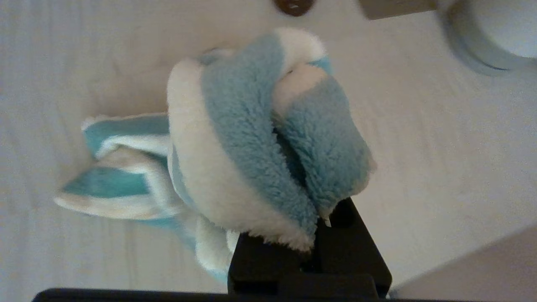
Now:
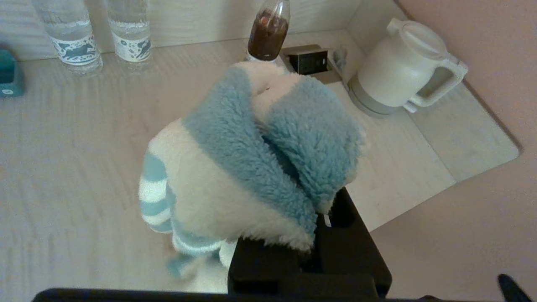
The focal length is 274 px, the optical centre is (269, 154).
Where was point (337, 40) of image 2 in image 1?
out of view
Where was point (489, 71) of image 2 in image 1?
out of view
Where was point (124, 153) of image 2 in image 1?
[80, 107]
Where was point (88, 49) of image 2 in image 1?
out of view
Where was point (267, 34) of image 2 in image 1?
out of view
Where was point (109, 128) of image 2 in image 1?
[60, 66]
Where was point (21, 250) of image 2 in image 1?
out of view
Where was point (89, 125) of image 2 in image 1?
[28, 58]
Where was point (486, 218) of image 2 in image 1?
out of view
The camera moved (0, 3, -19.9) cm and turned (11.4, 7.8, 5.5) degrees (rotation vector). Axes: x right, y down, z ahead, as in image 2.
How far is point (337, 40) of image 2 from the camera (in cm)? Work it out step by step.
In image 1: out of view, so can't triangulate
Depth ≈ 79.0 cm
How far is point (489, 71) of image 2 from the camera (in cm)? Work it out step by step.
In image 1: out of view, so can't triangulate
Depth ≈ 56.2 cm
